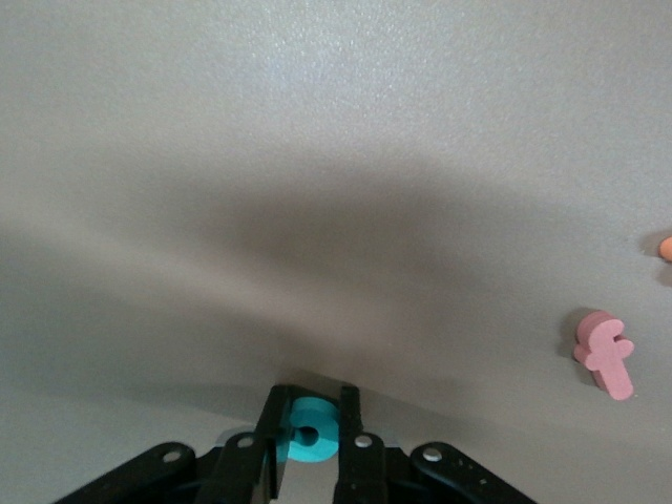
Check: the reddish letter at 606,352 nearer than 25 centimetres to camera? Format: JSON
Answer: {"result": true}
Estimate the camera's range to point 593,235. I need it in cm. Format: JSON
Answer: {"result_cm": 13.6}
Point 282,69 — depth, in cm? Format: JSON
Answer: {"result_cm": 12.3}
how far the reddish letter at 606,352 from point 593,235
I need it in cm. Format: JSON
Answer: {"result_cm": 4.1}
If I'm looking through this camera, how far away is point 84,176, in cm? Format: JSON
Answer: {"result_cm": 13.3}
